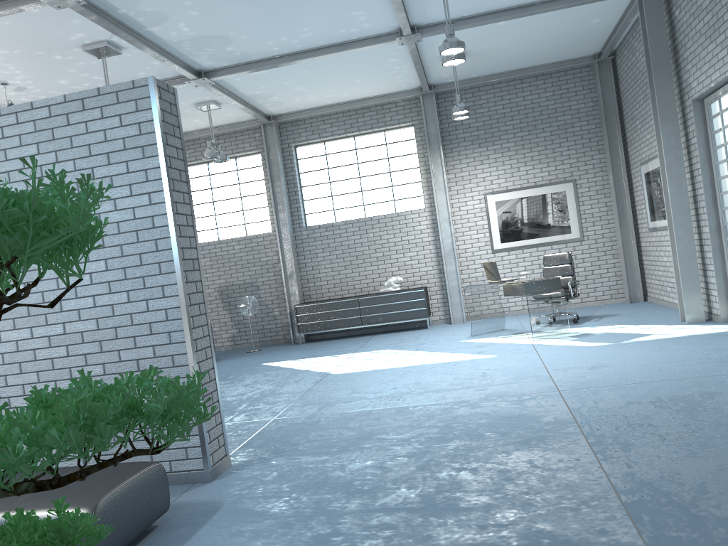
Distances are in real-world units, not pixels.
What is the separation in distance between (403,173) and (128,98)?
7552 mm

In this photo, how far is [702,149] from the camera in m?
6.95

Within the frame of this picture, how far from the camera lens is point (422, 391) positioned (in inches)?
221

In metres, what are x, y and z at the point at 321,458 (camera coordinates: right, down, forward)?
(-0.27, 1.18, 4.01)

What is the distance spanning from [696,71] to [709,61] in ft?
1.30

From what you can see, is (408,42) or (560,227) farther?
(560,227)

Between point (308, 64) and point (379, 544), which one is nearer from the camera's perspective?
point (379, 544)

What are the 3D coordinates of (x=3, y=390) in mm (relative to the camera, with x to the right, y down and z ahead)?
(-2344, 764, 4096)

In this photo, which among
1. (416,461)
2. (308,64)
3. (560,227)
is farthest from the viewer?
(560,227)

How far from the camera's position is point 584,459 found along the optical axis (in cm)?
334

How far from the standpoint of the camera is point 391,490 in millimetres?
3287

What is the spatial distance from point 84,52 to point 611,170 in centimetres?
768

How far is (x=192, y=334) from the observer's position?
3876 millimetres

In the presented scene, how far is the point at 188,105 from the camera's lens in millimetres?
9706

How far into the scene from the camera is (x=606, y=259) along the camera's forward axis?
10.3 m

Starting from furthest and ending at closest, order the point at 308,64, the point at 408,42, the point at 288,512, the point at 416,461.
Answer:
the point at 308,64
the point at 408,42
the point at 416,461
the point at 288,512

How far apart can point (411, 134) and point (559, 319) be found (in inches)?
186

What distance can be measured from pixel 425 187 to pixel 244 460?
7373mm

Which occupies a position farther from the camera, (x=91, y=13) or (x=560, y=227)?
(x=560, y=227)

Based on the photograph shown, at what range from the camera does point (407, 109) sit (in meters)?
10.8

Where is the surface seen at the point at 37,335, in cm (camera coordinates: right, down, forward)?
(-209, 40, 404)

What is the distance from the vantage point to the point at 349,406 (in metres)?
5.43

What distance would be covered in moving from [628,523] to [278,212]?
30.0ft
